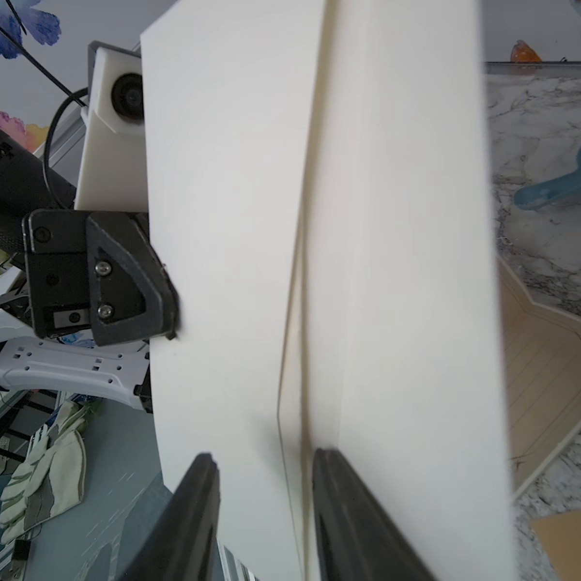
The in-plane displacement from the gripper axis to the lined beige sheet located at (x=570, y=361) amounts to 303 millimeters right and 113 millimeters down.
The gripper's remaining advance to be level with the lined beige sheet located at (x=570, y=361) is 193 millimeters.
